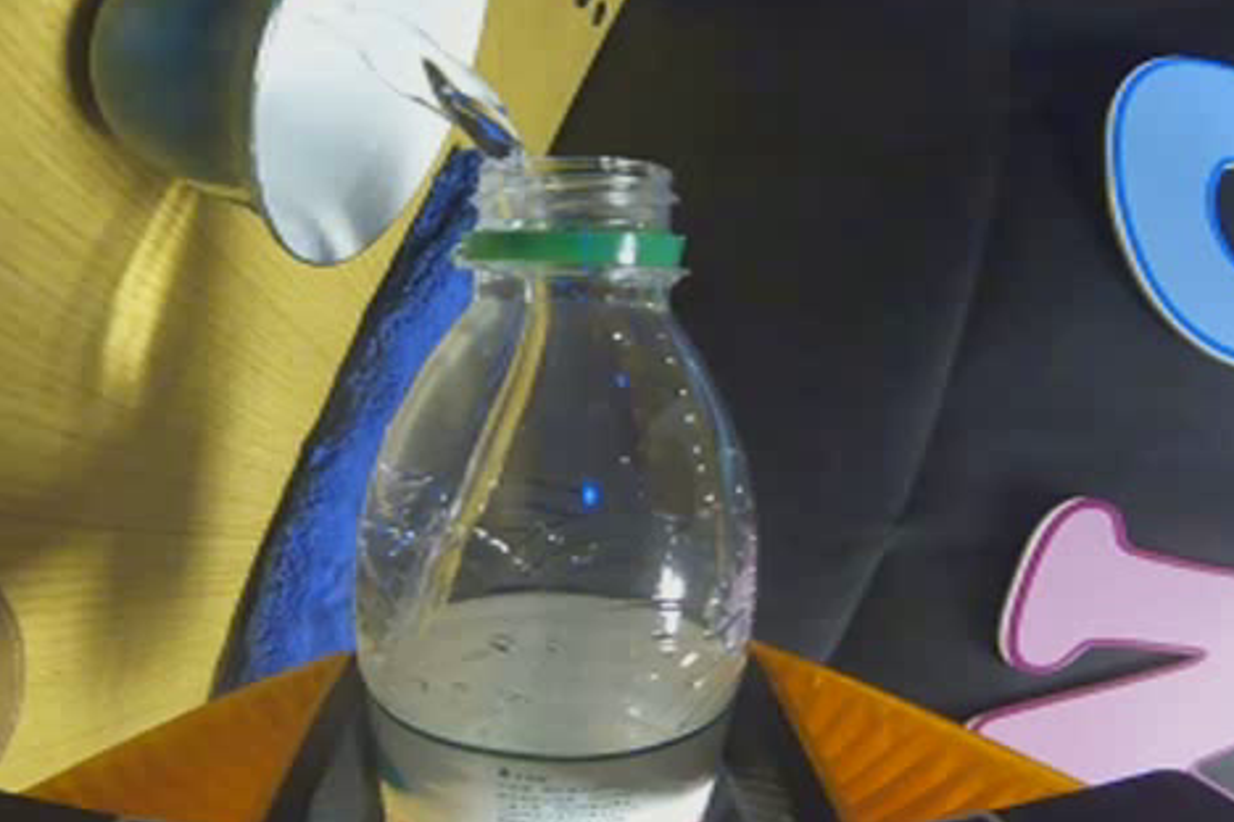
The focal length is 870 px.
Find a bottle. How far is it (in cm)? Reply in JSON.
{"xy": [562, 504], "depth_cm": 11.1}
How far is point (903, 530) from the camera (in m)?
0.525
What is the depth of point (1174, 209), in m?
0.523
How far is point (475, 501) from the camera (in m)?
0.112
